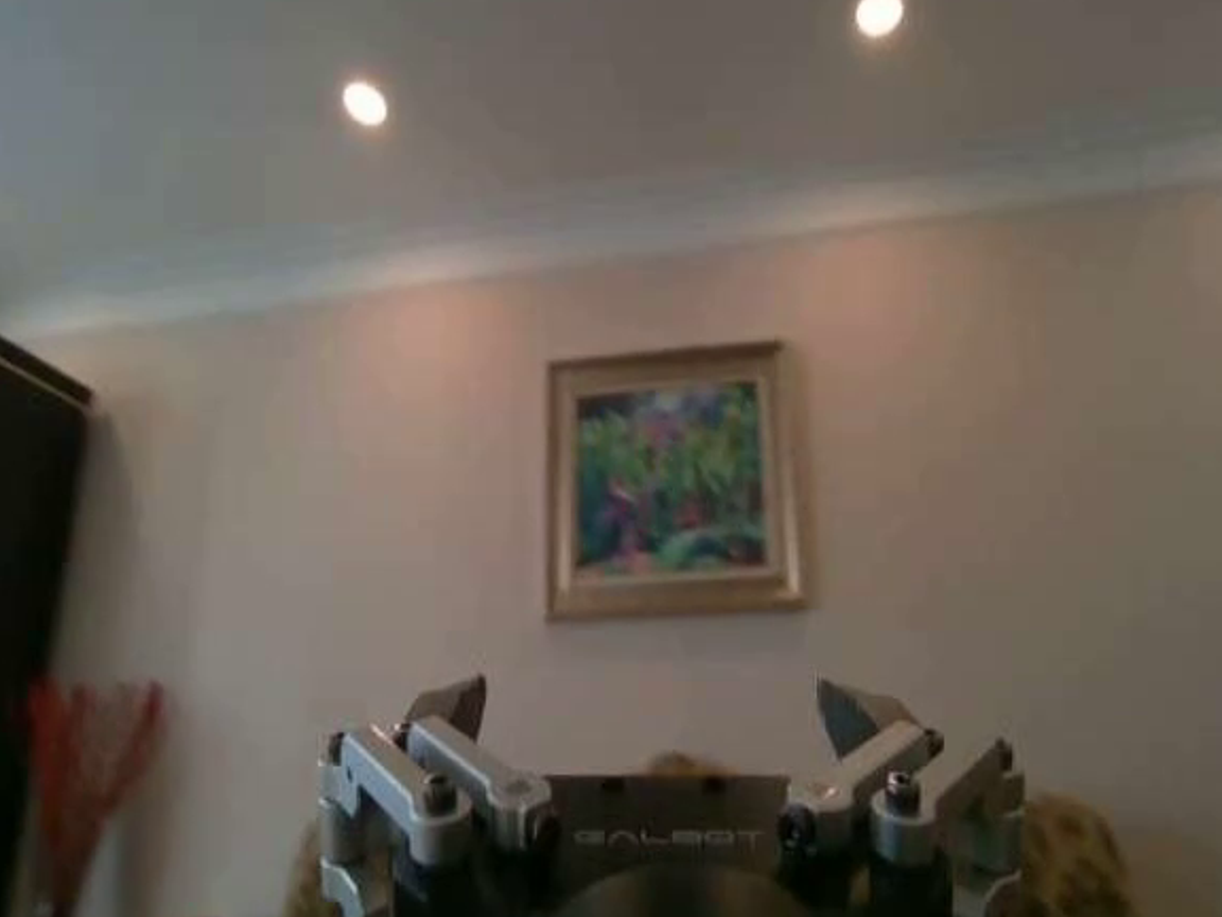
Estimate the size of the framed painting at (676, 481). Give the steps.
Physical size ≈ 78.3 cm
Edge pixels: (551, 490), (796, 474)
Apparent size = √((796 - 551)² + (490 - 474)²) = 246 px
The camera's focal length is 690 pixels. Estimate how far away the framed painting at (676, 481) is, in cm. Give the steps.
Distance = focal length · physical size / apparent size = 690 · 78.3 / 246 = 219.6 cm
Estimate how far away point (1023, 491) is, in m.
2.055
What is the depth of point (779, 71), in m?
2.056
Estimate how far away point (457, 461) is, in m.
2.367
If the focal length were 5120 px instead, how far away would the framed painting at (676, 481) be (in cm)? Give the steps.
Distance = focal length · physical size / apparent size = 5120 · 78.3 / 246 = 1629.7 cm
